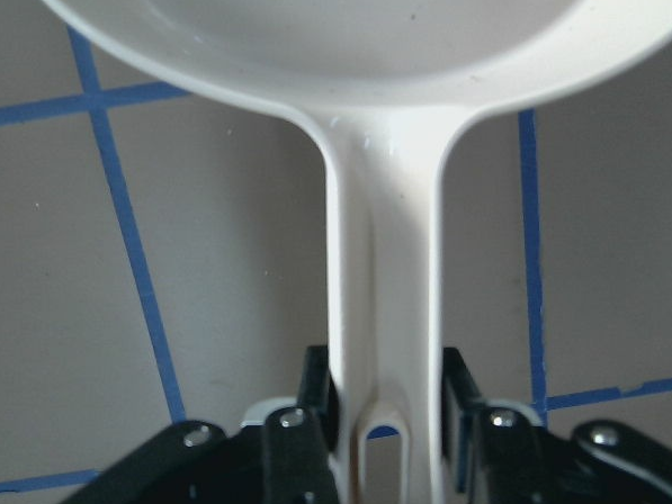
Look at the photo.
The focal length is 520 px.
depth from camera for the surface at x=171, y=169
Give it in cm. Approximately 30 cm.
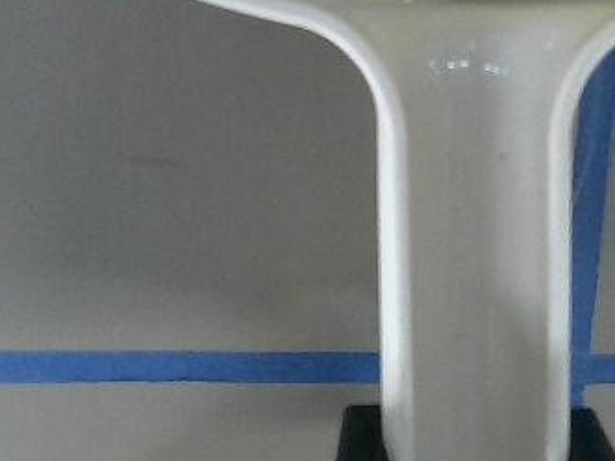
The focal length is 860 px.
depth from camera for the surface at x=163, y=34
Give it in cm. Approximately 22 cm.
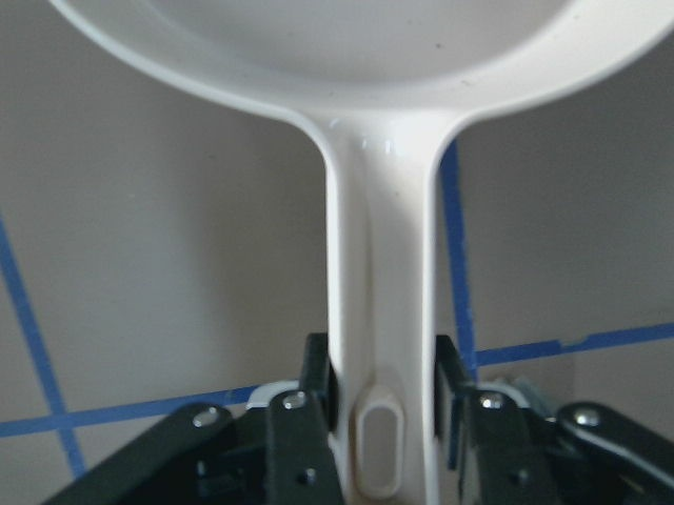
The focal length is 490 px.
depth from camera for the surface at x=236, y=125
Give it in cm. Approximately 26 cm.
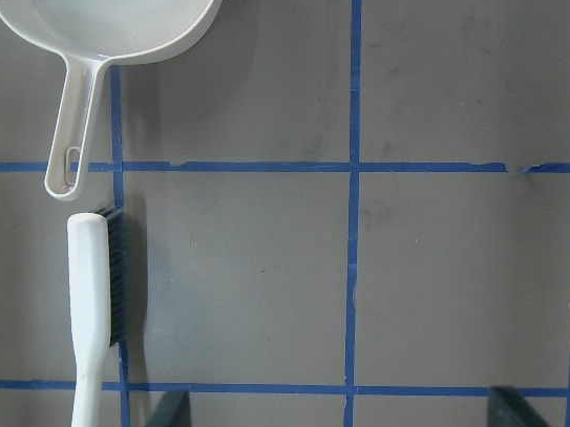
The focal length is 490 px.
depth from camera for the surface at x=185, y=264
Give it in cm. Approximately 52 cm.
